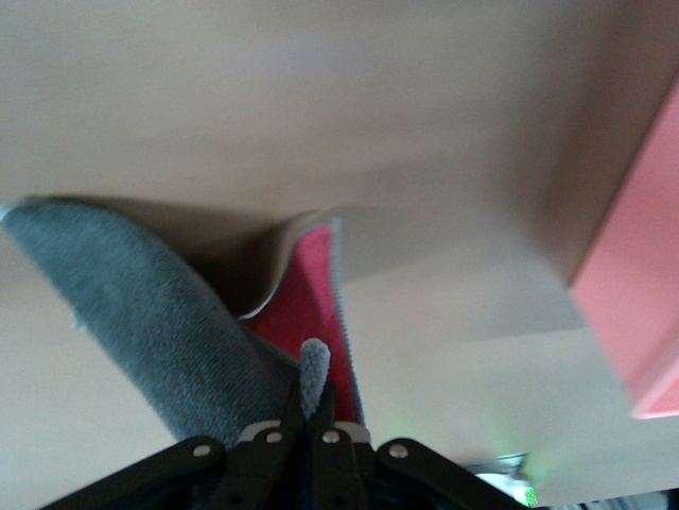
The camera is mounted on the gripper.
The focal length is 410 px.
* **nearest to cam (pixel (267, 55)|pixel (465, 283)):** pixel (267, 55)
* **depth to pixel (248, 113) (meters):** 0.207
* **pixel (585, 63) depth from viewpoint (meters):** 0.210
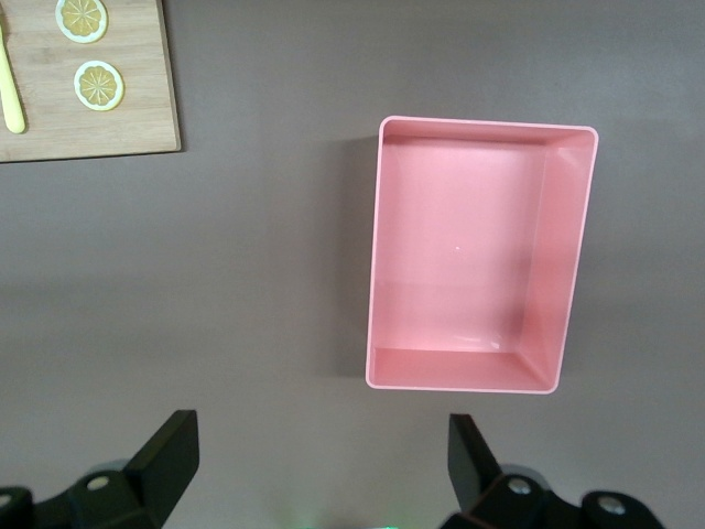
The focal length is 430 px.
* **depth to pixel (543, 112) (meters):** 0.551
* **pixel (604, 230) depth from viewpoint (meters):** 0.586
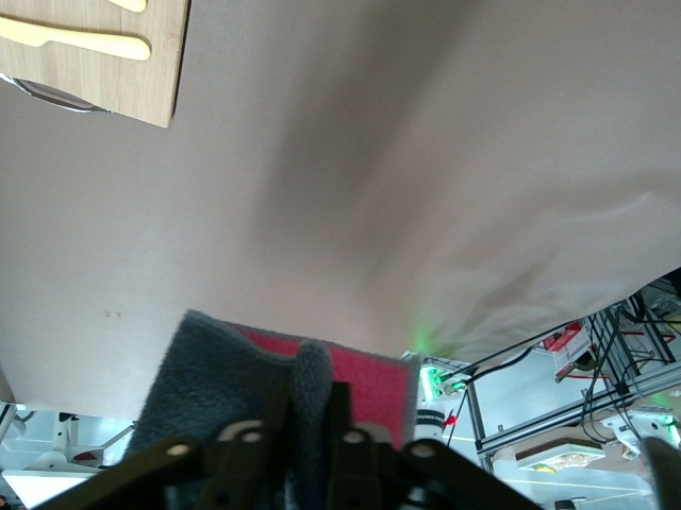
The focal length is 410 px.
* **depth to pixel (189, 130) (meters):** 0.503
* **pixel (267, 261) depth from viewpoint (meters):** 0.709
